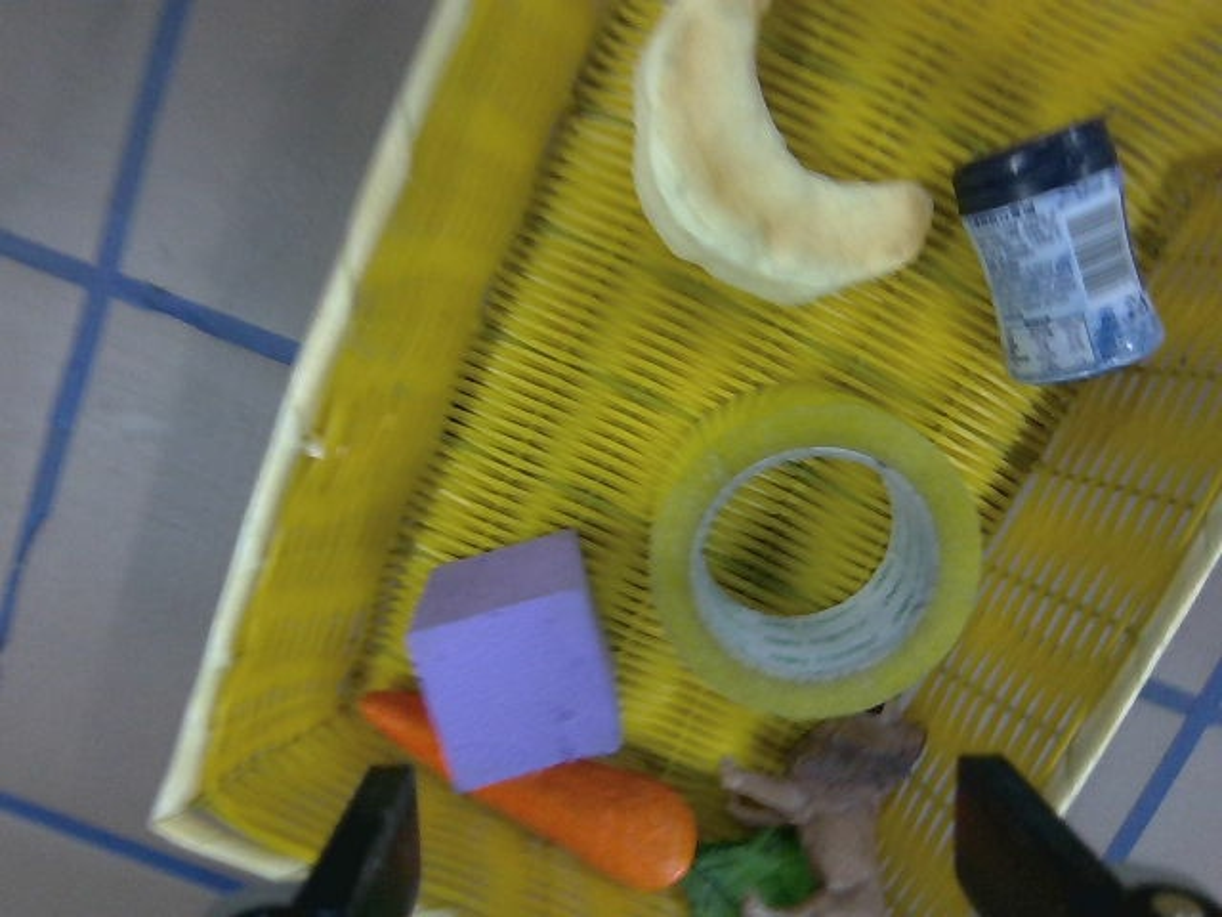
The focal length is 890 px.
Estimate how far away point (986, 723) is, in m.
0.327
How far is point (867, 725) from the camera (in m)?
0.341
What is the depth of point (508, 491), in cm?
34.3
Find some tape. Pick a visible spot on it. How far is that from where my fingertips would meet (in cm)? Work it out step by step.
Where the fingertips would meet: pixel (680, 778), depth ≈ 16.0 cm
Tape: pixel (842, 660), depth ≈ 31.2 cm
Forward = object depth - fingertip depth = 31.2 - 16.0 = 15.2 cm
Right of the fingertips ≈ 6.8 cm
Down from the fingertips ≈ 1.3 cm
Distance = √(forward² + right² + down²) = √(15.2² + 6.8² + 1.3²) = 16.7 cm
